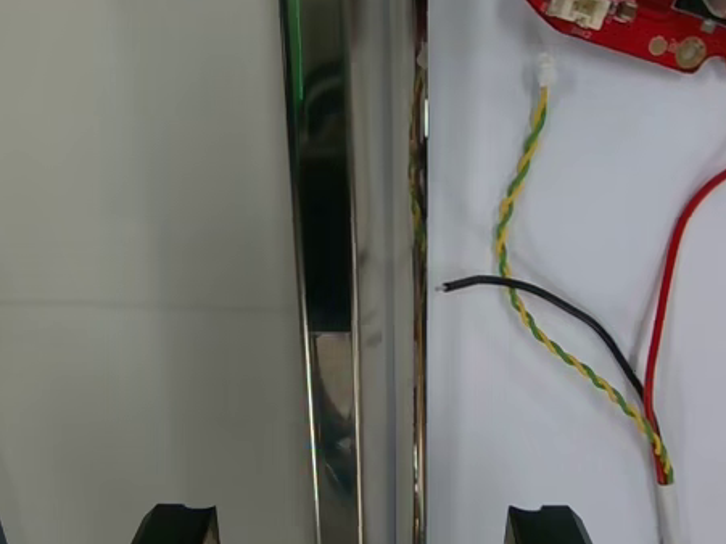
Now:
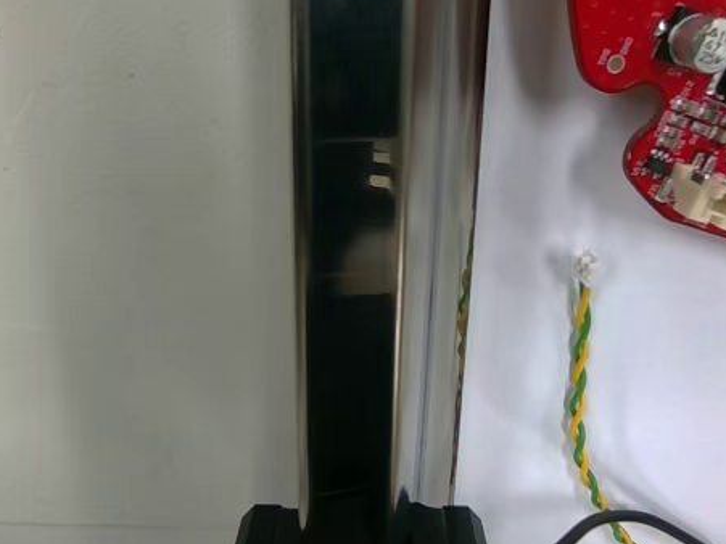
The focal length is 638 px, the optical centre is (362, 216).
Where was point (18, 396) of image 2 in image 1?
[111, 204]
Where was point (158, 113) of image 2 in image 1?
out of view
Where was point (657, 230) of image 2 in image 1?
[566, 54]
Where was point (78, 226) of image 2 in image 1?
[152, 69]
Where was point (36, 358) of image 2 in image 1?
[124, 173]
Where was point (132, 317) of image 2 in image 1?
[190, 139]
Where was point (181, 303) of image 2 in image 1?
[223, 126]
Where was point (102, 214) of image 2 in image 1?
[168, 59]
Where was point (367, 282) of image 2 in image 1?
[329, 50]
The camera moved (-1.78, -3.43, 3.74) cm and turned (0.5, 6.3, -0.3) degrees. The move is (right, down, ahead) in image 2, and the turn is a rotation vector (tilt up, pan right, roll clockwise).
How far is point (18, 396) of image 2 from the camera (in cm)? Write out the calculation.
Same point in image 1: (111, 204)
Lens distortion: small
Corrected for the turn = (111, 204) rotated by (-0.5, -6.3, 0.3) degrees = (26, 208)
Disparity in y = 208 - 396 = -188 px
Pixels from centre = 208 - 216 = -8 px
Depth = (focal length × move down - pixels from centre × move ahead) / disparity = (638 × (-3.43) - (-8) × 3.74) / (-188) = (-2188.34 - (-29.92)) / (-188) = -2158.42 / (-188) = 11.5 cm
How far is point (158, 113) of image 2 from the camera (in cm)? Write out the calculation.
Same point in image 1: out of view, so can't triangulate
Estimated depth ≈ 9.6 cm
